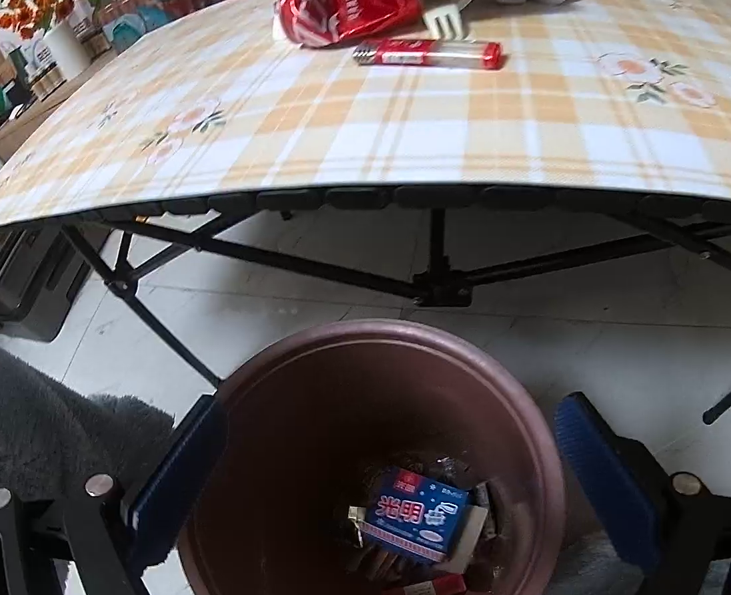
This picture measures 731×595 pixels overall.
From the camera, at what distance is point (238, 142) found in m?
0.192

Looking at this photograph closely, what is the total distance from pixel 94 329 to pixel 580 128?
1.090 meters

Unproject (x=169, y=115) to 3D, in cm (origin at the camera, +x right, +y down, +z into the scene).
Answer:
(-14.2, -12.8, 25.0)

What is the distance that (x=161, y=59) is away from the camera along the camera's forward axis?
15.27 inches

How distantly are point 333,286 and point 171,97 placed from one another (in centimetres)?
52.3

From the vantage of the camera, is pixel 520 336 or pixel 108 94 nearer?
pixel 108 94

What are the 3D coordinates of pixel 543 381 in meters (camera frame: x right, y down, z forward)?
(0.267, 0.129, 0.572)

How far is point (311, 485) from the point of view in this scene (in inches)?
15.69

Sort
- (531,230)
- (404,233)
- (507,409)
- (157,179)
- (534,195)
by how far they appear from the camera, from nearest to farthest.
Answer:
(534,195), (157,179), (507,409), (531,230), (404,233)

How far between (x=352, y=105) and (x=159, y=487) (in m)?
0.179

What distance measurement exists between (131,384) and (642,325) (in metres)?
0.983

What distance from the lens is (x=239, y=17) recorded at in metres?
0.410

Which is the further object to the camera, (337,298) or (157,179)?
(337,298)

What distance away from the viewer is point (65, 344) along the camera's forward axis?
0.886m

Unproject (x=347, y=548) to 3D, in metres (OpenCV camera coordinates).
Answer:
(-0.023, 0.264, 0.375)

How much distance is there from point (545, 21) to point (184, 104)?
0.863 ft

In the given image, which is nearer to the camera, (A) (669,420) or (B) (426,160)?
(B) (426,160)

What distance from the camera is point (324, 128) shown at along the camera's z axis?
178 mm

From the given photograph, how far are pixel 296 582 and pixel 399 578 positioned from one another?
0.118 m

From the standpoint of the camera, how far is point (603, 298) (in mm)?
618

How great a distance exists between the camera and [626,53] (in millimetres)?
175

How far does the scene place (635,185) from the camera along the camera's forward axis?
4.63 inches

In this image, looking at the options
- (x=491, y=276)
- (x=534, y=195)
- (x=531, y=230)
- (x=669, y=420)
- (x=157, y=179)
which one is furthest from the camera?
(x=531, y=230)
